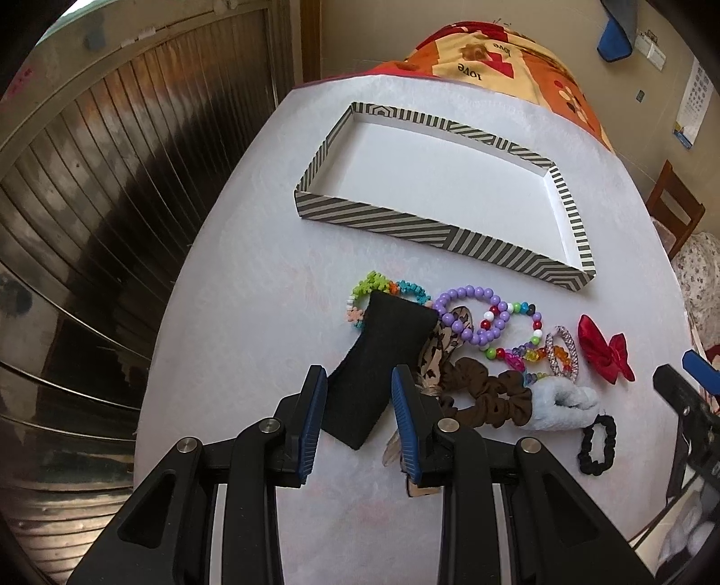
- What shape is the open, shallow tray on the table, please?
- Rectangular
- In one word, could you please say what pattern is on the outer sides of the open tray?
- Striped
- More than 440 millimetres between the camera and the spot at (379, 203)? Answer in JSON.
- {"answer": false}
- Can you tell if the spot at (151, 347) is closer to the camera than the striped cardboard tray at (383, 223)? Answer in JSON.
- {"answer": false}
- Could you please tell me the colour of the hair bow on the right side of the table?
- Dark red
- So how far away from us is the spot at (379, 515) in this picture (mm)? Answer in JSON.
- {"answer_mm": 155}
